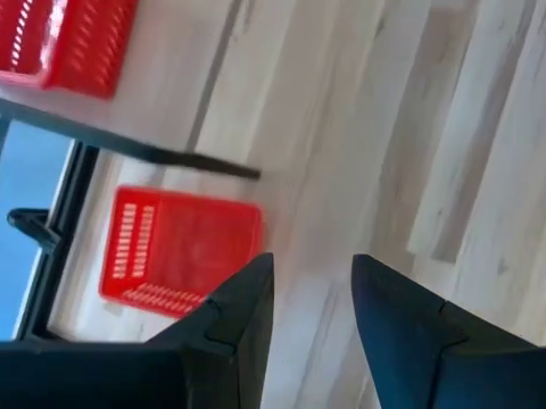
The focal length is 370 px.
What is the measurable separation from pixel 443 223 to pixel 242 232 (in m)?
0.195

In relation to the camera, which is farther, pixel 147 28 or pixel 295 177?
pixel 295 177

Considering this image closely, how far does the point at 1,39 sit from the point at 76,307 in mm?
289

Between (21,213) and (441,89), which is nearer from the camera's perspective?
(441,89)

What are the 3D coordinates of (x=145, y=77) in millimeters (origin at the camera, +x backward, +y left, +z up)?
(-258, 89, 88)

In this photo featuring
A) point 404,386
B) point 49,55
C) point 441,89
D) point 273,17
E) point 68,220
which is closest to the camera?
point 404,386

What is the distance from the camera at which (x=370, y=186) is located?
0.353 m

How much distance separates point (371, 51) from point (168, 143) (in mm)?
231

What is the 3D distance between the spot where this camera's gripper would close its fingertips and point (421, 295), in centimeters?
3.8

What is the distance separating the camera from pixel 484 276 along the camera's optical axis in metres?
0.319

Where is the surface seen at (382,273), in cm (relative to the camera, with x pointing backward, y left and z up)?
(-8.9, -2.7, -1.7)

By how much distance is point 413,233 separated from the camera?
339 mm

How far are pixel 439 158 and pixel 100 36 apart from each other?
0.950 feet

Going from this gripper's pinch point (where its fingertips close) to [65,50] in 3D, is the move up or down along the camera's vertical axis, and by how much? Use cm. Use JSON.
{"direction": "up", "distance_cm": 10.5}

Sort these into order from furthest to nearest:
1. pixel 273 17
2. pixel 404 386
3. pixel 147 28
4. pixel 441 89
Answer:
pixel 273 17
pixel 441 89
pixel 147 28
pixel 404 386

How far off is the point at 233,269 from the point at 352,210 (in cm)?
13.6

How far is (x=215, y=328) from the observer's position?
6.3 centimetres

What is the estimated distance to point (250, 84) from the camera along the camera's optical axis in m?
0.397

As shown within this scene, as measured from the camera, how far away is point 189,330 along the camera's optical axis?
63 mm

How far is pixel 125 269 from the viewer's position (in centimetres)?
38.4

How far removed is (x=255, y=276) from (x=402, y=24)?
1.169 feet

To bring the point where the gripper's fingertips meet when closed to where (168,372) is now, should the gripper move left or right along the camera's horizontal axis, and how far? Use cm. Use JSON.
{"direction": "left", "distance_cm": 2.4}

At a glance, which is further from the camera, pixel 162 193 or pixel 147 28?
pixel 162 193

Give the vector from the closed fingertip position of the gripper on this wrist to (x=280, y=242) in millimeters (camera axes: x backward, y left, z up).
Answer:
(-266, 6, -19)

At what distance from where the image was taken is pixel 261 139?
0.388 metres

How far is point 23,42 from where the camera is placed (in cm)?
28.7

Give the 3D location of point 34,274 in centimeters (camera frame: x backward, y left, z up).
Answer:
(-43.2, 27.6, -8.1)
